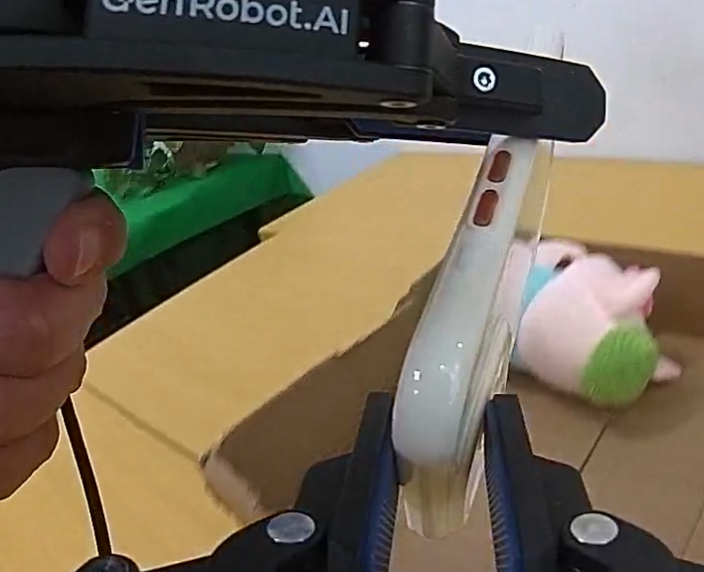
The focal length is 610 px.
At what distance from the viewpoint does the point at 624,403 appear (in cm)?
40.3

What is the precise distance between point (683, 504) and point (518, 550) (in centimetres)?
31.4

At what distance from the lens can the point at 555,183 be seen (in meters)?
0.865

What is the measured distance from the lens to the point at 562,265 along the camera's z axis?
43.6 centimetres

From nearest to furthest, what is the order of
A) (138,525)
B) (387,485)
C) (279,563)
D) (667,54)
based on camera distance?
(279,563)
(387,485)
(138,525)
(667,54)

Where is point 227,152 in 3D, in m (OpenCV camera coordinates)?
(-0.303, -0.312, 1.417)

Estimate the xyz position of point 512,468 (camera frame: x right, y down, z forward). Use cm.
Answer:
(2.5, 2.9, 9.2)

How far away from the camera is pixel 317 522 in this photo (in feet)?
0.275

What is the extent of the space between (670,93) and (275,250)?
64.0 centimetres

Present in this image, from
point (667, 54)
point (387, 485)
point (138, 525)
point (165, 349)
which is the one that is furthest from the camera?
point (667, 54)

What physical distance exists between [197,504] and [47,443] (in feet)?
1.078

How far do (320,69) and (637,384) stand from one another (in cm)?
38.4

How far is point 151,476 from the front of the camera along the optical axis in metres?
0.476

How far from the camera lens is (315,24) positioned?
0.256 ft

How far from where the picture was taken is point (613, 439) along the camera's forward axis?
1.265ft

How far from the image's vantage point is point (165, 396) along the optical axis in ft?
1.905

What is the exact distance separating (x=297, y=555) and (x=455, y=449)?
0.117 feet

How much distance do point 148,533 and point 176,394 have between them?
0.593ft

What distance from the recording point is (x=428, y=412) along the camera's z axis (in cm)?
10.1

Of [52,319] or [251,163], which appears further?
[251,163]

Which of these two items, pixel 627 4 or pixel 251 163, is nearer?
pixel 627 4

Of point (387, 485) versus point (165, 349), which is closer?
point (387, 485)

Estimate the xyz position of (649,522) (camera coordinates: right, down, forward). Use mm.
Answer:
(172, 145, 314)
